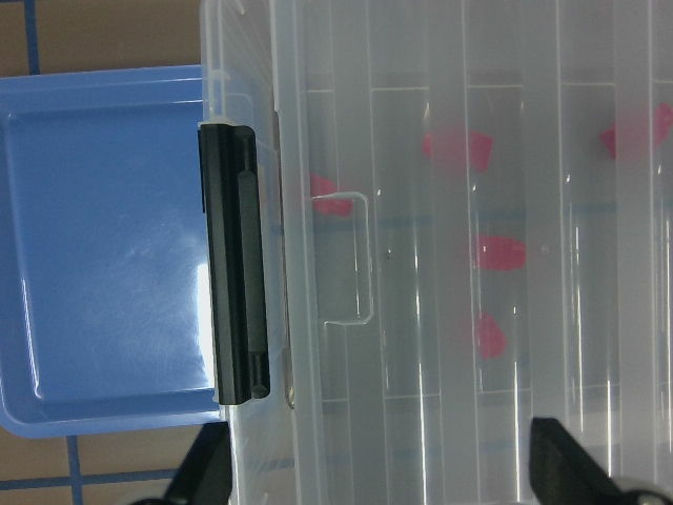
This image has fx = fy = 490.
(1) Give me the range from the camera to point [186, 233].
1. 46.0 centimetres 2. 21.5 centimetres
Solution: 1
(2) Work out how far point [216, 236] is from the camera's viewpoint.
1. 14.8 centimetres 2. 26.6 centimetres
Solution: 2
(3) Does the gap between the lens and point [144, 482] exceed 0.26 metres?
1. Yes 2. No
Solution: 1
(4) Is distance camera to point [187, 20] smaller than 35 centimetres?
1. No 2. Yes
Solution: 1
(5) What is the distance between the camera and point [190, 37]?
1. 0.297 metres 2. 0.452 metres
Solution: 2
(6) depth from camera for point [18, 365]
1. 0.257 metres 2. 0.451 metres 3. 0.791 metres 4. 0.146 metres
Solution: 2
